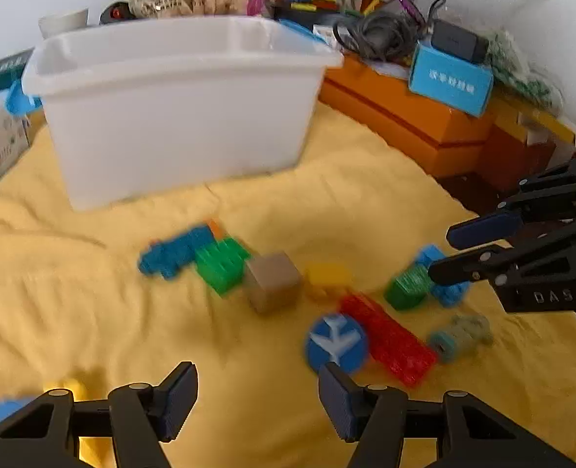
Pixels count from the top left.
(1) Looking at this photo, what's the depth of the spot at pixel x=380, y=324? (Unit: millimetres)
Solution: 221 millimetres
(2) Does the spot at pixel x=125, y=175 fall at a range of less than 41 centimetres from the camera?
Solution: Yes
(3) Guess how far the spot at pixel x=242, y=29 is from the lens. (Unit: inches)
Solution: 16 inches
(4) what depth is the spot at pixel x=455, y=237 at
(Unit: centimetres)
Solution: 24 centimetres
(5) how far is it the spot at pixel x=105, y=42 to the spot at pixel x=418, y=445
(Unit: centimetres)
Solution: 47 centimetres
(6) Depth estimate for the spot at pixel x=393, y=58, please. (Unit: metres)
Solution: 0.53 metres
